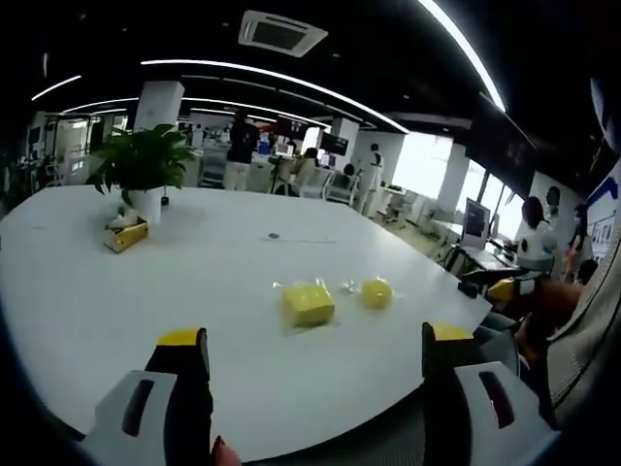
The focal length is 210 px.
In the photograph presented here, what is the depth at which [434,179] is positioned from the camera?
14.816ft

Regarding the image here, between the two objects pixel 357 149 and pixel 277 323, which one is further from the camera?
pixel 357 149

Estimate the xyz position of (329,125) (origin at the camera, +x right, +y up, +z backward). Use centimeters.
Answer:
(53.9, 396.5, -685.4)

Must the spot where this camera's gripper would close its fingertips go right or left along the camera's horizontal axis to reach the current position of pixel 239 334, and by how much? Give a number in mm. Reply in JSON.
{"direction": "left", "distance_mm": 127}

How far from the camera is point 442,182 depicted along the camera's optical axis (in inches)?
169.76

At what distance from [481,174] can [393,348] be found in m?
5.048

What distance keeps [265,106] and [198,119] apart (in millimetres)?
2286

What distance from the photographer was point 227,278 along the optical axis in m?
0.434

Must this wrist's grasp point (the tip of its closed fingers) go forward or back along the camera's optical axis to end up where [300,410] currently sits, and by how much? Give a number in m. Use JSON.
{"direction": "forward", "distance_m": 0.080}

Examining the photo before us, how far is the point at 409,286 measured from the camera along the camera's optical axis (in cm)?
60.0

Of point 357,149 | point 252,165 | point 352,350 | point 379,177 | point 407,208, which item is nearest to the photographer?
point 352,350

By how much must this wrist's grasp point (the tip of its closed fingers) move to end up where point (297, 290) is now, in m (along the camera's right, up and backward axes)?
(-0.032, -0.065, -0.277)

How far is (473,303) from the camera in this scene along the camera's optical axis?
0.563 m

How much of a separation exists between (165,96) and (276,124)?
131.42 inches

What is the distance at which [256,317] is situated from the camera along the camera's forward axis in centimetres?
35.4

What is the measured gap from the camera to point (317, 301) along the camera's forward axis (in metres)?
0.385

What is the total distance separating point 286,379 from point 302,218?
0.758 metres

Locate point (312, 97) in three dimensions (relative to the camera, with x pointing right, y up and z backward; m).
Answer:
(-0.054, 3.880, -4.971)

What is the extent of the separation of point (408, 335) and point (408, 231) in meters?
4.465

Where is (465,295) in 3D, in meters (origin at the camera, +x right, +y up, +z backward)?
(0.580, -0.240, -0.610)

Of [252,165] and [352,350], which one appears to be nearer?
[352,350]

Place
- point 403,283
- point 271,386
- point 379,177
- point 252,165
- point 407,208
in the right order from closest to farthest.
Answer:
point 271,386 → point 403,283 → point 252,165 → point 379,177 → point 407,208

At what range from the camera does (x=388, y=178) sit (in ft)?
18.989

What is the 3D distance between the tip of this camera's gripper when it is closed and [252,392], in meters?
0.210

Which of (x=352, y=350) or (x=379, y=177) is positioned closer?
(x=352, y=350)

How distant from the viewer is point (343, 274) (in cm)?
58.6

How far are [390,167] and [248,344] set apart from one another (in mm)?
6328
